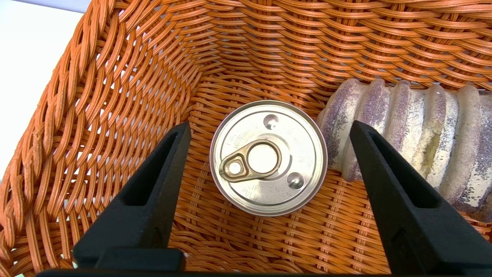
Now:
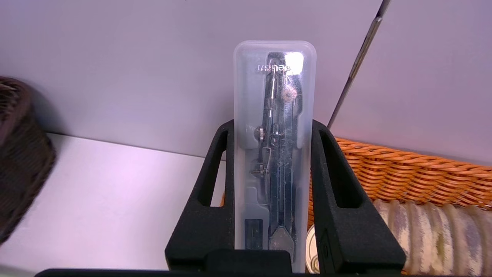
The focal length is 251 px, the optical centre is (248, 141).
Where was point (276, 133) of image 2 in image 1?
out of view
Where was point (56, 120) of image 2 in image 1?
out of view
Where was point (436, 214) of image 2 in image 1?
[440, 102]
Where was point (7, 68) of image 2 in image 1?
out of view
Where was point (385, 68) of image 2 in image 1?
out of view
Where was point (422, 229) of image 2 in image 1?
[407, 125]
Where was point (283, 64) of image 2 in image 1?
out of view
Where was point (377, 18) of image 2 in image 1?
out of view
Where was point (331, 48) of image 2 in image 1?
out of view
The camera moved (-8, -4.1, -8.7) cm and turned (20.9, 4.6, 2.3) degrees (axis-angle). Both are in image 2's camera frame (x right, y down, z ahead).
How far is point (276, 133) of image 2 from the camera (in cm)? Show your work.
In image 1: out of view, so can't triangulate
Depth by eye: about 11.9 cm
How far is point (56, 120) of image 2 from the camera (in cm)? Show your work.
In image 1: out of view, so can't triangulate
Depth by eye: about 32.3 cm
